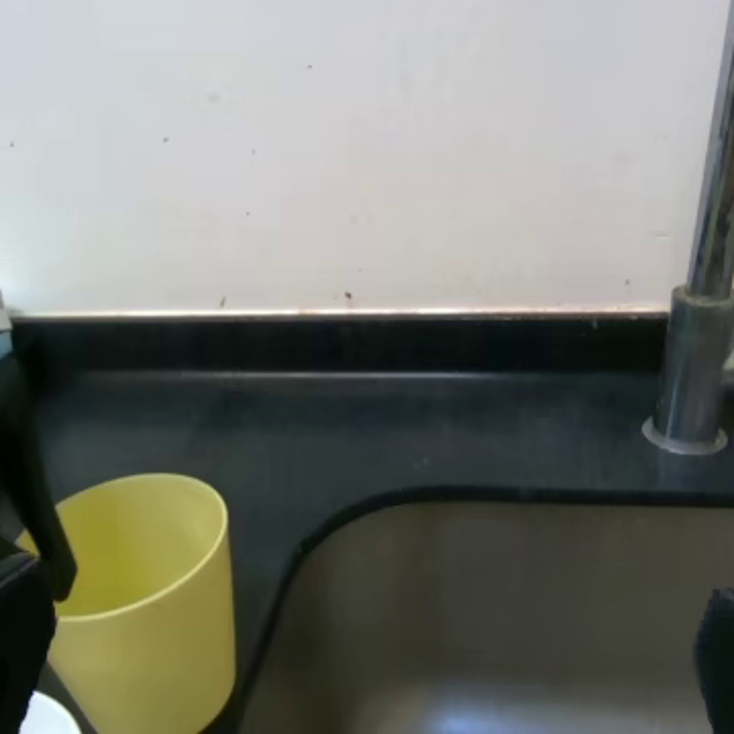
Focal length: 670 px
How far is the tall chrome pipe at (720, 225) from the end effector fingertips?
32.1 cm.
